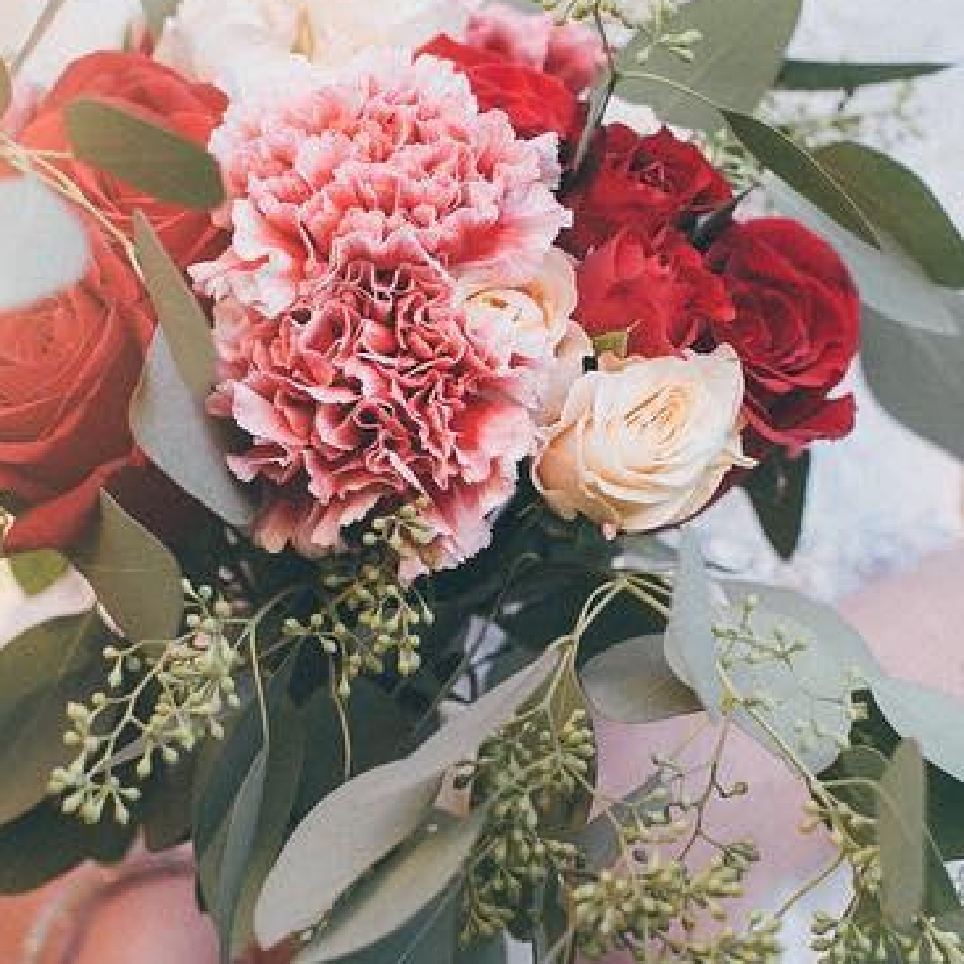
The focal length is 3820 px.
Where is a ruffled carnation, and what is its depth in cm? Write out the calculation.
Position in the image: (377, 185)
Edges: (214, 214), (554, 164)
Apparent size = √((554 − 214)² + (214 − 164)²) = 344 px
Physical size ≈ 7.9 cm
Depth = focal length × physical size ÷ apparent size = 3820 × 7.9 ÷ 344 = 87.7 cm
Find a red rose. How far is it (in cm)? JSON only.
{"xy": [27, 393], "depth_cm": 86.6}
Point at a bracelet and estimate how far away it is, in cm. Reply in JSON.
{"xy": [64, 946], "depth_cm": 105.8}
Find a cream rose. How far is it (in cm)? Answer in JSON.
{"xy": [309, 17], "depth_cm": 95.2}
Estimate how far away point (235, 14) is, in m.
0.947
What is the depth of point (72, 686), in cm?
93.2
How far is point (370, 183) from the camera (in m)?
0.870
